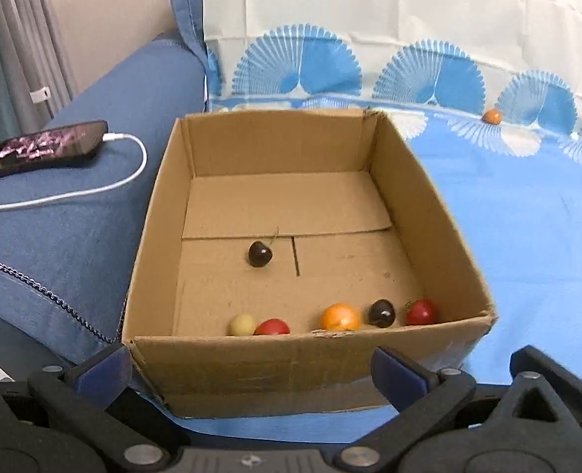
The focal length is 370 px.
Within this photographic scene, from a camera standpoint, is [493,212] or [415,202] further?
[493,212]

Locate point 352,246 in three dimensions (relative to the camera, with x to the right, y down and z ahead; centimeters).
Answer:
(7.2, 1.1, 43.0)

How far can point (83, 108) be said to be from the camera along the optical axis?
0.43 meters

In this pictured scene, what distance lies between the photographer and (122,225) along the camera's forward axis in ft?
1.14

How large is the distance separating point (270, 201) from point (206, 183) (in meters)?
0.10

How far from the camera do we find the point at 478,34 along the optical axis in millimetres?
633

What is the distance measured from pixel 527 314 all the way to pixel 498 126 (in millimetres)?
503

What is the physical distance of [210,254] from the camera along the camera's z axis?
414mm

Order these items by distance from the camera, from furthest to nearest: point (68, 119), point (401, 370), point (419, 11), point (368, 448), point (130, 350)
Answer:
point (419, 11)
point (68, 119)
point (130, 350)
point (401, 370)
point (368, 448)

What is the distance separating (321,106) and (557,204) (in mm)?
504

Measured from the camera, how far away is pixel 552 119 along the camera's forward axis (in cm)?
70.6

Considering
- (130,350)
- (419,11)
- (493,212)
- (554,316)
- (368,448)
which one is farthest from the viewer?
(419,11)

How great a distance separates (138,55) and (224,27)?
7.02 inches

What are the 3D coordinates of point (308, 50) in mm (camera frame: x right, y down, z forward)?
(42, -375, 676)

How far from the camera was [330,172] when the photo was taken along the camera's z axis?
0.53 meters

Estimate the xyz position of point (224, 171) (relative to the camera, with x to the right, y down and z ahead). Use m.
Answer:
(-0.094, -0.094, 0.516)

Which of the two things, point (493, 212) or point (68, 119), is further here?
point (493, 212)

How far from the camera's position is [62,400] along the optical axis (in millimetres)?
67

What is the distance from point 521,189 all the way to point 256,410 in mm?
572

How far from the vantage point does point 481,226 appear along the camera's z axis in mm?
495

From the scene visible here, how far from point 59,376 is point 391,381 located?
0.341 ft

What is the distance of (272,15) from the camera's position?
63.6cm
